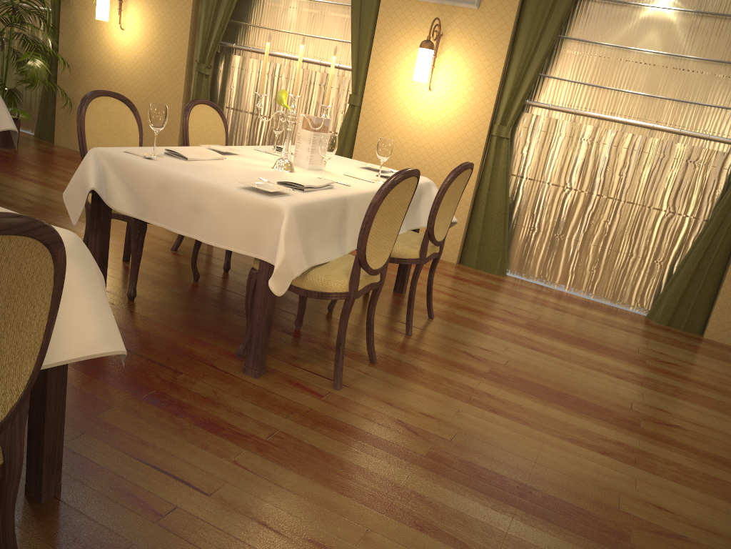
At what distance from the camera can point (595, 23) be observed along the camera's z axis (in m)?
4.58

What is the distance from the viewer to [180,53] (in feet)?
19.2

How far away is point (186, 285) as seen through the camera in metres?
3.51

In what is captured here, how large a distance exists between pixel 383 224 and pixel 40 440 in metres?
1.47

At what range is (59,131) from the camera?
6700 mm

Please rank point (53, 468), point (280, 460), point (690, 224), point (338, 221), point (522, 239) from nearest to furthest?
point (53, 468), point (280, 460), point (338, 221), point (690, 224), point (522, 239)

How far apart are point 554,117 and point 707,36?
1111 millimetres

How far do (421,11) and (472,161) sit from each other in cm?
120

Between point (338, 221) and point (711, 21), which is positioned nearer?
point (338, 221)

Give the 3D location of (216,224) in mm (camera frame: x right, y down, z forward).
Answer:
(-594, -198, 2528)

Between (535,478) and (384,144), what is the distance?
181 cm

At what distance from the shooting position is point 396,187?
2.50 meters

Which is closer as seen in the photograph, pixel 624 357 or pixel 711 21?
pixel 624 357

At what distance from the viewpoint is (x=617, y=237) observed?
186 inches

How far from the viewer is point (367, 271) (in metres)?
2.61

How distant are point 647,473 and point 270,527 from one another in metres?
1.55

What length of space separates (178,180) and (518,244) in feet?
10.4

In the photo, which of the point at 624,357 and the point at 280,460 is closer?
the point at 280,460

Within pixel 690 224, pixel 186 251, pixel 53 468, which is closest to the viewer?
pixel 53 468

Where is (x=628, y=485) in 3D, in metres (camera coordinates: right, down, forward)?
(0.99, 0.79, 2.39)

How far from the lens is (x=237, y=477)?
78.6 inches

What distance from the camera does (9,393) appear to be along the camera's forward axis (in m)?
1.17

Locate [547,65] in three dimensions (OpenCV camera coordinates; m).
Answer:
(1.37, -1.57, 4.77)
